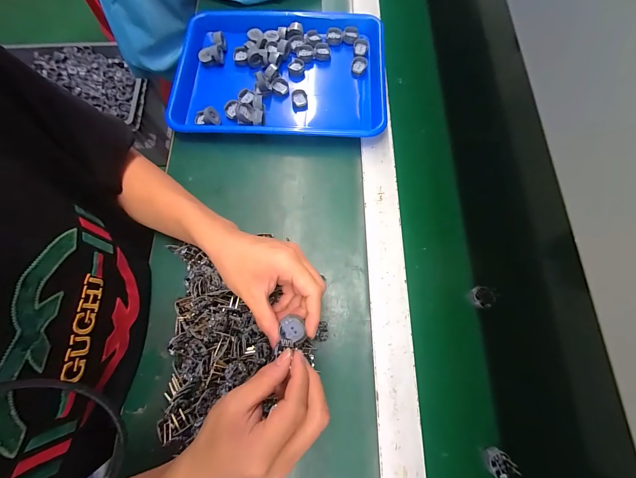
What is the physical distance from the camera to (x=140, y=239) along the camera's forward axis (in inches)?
14.50

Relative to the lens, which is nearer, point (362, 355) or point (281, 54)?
point (362, 355)

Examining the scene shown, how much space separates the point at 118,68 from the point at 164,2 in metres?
0.81

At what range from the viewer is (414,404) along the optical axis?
1.069 ft

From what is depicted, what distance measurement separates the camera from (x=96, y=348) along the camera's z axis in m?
0.28

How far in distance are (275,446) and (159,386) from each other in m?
0.21

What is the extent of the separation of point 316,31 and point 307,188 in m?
0.30

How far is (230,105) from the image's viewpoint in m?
0.44

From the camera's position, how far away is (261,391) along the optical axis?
225 millimetres

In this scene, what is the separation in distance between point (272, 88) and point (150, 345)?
0.41 m

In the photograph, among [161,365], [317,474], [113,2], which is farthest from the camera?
[113,2]

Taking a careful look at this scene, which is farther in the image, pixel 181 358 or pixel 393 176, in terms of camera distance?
pixel 393 176

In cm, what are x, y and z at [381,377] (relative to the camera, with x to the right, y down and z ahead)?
(7.6, 16.5, 33.4)

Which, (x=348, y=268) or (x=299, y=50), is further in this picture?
(x=299, y=50)

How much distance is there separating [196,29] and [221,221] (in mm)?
418

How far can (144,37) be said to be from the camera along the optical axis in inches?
25.16

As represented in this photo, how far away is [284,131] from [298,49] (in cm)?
17.9

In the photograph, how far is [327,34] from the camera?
1.602ft

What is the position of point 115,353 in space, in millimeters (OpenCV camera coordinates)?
(-218, 123, 300)

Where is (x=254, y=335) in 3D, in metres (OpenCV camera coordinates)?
(-0.074, 0.112, 0.324)

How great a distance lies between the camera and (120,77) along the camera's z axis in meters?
1.15

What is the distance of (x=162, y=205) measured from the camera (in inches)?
12.00

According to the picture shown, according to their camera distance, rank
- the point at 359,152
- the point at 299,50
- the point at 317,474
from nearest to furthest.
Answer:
the point at 317,474 → the point at 359,152 → the point at 299,50
